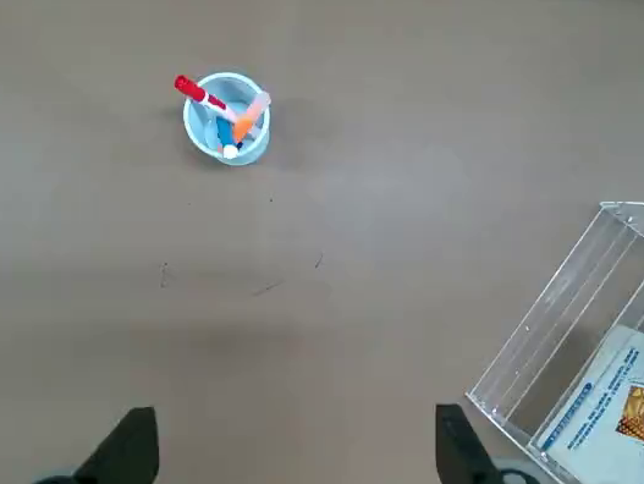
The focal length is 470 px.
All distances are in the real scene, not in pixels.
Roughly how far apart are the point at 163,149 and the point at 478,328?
467 millimetres

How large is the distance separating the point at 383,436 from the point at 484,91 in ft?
1.55

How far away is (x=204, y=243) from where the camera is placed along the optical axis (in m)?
0.60

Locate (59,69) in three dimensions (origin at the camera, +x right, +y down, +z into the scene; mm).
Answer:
(-326, -215, 587)

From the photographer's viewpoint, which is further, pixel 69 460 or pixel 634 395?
pixel 69 460

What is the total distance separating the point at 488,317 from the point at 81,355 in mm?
527

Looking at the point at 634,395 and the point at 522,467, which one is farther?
the point at 522,467

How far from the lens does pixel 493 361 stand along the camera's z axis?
62.2 centimetres

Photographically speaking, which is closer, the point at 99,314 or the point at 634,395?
the point at 634,395

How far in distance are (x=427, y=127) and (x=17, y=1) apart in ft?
1.75

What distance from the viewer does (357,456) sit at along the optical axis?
0.62 m

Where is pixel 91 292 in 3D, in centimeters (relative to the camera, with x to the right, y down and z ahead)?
(-29.2, 6.4, 59.8)

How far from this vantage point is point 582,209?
0.62 meters

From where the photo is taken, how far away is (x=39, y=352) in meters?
0.60

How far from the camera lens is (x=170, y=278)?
60.2 centimetres

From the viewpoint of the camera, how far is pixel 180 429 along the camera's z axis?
60.9 cm

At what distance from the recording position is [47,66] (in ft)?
1.92

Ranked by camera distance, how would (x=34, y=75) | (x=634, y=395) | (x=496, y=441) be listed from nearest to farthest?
(x=634, y=395) → (x=34, y=75) → (x=496, y=441)

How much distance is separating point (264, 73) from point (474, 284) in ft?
1.26

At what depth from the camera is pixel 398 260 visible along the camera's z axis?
61.3 cm

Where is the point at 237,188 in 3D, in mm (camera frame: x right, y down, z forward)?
(-107, -67, 601)

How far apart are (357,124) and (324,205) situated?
0.370 feet

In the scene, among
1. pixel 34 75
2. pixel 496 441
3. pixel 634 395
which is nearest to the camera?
pixel 634 395
